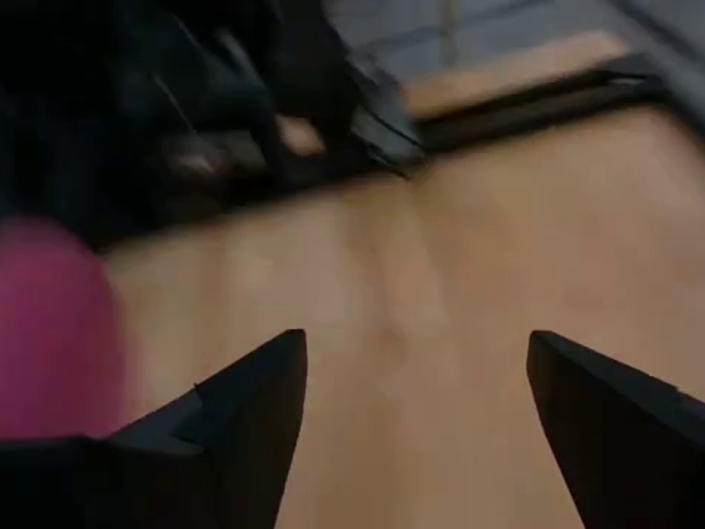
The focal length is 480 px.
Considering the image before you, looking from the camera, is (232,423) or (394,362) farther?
(394,362)

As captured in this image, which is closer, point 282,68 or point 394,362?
point 394,362

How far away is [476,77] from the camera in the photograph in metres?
0.644

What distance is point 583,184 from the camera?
0.481m

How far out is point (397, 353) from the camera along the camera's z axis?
0.414 metres

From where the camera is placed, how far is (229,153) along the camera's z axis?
218 mm

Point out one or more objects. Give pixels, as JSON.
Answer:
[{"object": "bandage", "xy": [30, 346]}]

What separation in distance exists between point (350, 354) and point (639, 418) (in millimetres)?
367

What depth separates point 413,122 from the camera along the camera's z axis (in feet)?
1.935

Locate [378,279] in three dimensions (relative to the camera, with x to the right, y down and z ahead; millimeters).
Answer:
(26, 15, 473)

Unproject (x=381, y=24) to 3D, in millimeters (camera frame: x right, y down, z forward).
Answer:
(160, -1322, 2606)

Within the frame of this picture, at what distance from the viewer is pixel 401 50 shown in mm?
2376

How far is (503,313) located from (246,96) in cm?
30.0

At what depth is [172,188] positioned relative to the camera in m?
0.228

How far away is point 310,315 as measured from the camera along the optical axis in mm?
466

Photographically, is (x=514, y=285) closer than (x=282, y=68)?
Yes

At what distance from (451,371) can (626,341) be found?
0.459 feet

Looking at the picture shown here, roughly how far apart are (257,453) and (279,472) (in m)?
0.014
